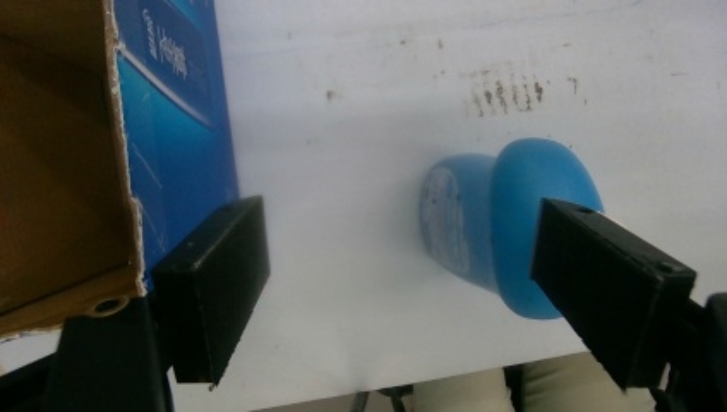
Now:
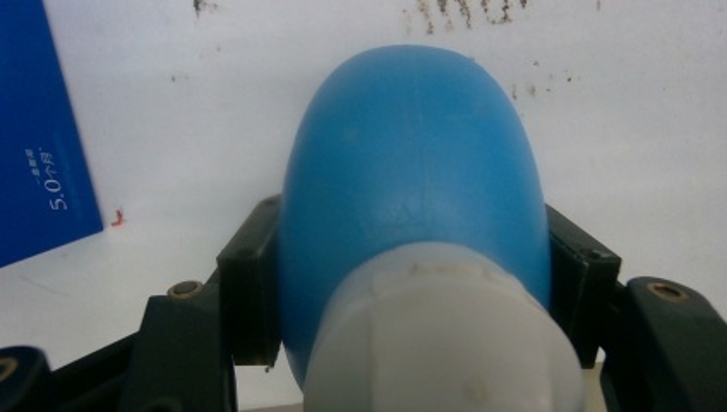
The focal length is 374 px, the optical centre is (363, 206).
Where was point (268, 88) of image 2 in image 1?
[373, 149]
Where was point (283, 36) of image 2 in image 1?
[385, 116]
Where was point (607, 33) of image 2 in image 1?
[592, 118]
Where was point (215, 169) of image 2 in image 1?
[332, 205]
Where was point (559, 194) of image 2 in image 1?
hidden
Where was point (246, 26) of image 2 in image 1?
[360, 109]
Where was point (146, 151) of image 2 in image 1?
[284, 192]
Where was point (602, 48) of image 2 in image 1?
[590, 127]
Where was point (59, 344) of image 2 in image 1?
hidden
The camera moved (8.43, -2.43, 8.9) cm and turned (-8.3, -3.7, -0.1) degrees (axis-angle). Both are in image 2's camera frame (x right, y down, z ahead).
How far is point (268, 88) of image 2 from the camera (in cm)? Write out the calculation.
Same point in image 1: (373, 149)
Lens distortion: small
Corrected for the turn = (373, 149) rotated by (8.3, 3.7, 0.1) degrees = (398, 92)
Parallax in x = 398 - 268 = 130 px
Pixels from centre = 398 - 363 = 35 px
Depth = (focal length * move right - pixels from centre * move ahead) / parallax = (374 * 8.43 - 35 * 8.9) / 130 = (3152.82 - 311.5) / 130 = 2841.32 / 130 = 21.9 cm
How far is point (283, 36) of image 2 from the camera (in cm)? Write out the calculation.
Same point in image 1: (385, 116)
Lens distortion: small
Corrected for the turn = (385, 116) rotated by (8.3, 3.7, 0.1) degrees = (411, 55)
Parallax in x = 411 - 283 = 128 px
Pixels from centre = 411 - 363 = 48 px
Depth = (focal length * move right - pixels from centre * move ahead) / parallax = (374 * 8.43 - 48 * 8.9) / 128 = (3152.82 - 427.2) / 128 = 2725.62 / 128 = 21.3 cm
